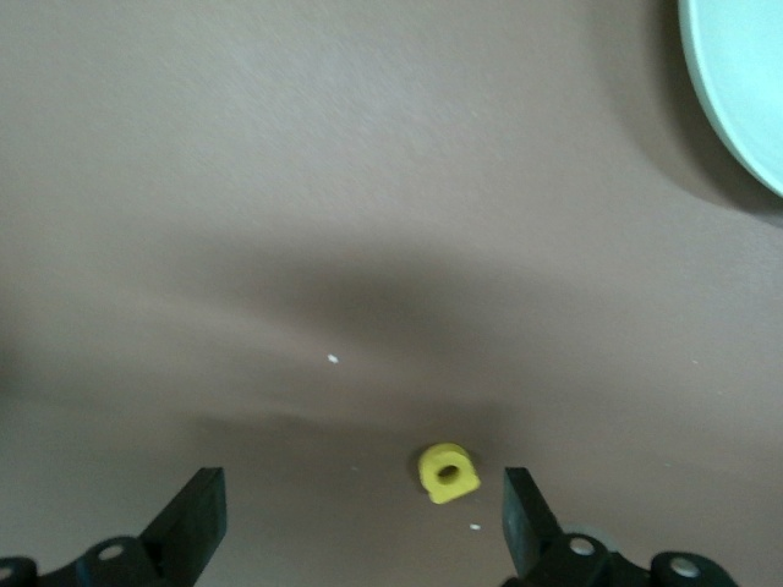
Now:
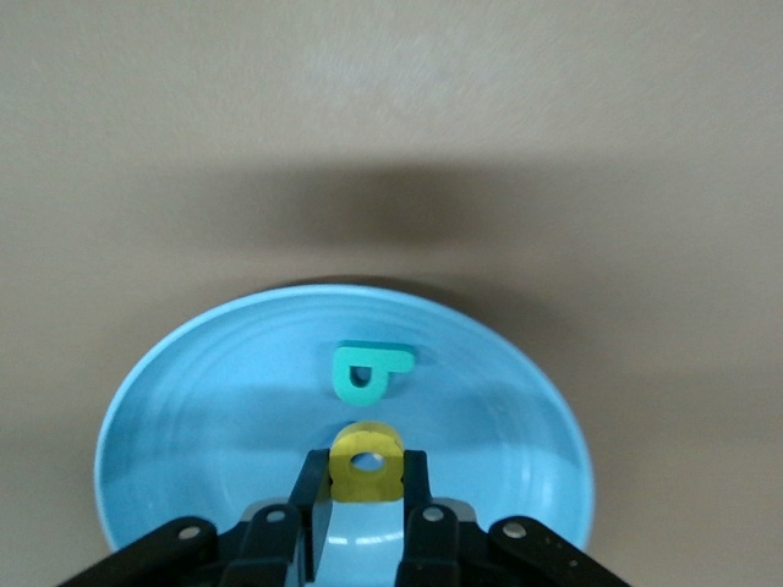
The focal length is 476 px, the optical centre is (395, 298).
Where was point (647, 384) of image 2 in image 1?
[22, 297]
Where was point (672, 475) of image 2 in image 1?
[49, 406]
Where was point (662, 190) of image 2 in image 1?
[36, 99]
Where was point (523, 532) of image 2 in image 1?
on the gripper
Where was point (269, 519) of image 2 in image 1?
on the gripper
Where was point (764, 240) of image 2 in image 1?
[135, 183]
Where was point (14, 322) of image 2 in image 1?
out of view
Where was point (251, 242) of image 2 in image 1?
out of view
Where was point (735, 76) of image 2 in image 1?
[105, 17]
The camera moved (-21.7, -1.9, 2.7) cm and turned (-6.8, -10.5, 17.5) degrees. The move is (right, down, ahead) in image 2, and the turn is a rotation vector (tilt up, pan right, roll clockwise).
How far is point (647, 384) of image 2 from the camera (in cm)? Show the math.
In image 1: (22, 297)
Lens distortion: small
With the camera's turn undone = (22, 297) rotated by (6.8, 10.5, -17.5) degrees = (153, 332)
Shift in x = 153 - 647 = -494 px
Pixels from centre = 153 - 395 = -242 px
Depth = (focal length * move right - pixels from centre * move ahead) / shift = (476 * (-21.7) - (-242) * 2.7) / (-494) = (-10329.2 - (-653.4)) / (-494) = -9675.8 / (-494) = 19.6 cm
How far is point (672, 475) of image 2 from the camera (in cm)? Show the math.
In image 1: (49, 406)
Lens distortion: small
With the camera's turn undone = (49, 406) rotated by (6.8, 10.5, -17.5) degrees = (207, 415)
Shift in x = 207 - 672 = -465 px
Pixels from centre = 207 - 395 = -188 px
Depth = (focal length * move right - pixels from centre * move ahead) / shift = (476 * (-21.7) - (-188) * 2.7) / (-465) = (-10329.2 - (-507.6)) / (-465) = -9821.6 / (-465) = 21.1 cm
